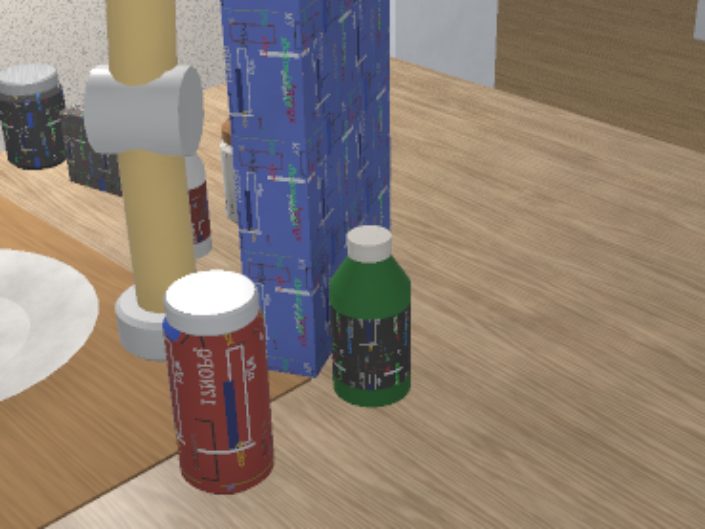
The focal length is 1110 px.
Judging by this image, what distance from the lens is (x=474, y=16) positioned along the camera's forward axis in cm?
221.8

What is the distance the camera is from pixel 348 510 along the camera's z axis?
694 mm

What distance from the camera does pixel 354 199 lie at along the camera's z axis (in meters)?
0.851

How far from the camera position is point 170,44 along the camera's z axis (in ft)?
2.490

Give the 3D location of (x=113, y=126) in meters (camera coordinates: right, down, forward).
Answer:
(-0.164, -0.095, 0.757)

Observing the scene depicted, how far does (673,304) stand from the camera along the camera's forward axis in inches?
35.63

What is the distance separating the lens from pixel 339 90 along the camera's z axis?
0.781m

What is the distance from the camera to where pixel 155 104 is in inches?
29.48

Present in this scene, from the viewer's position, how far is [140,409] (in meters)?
0.786

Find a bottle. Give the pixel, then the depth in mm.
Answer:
[371,321], 755 mm
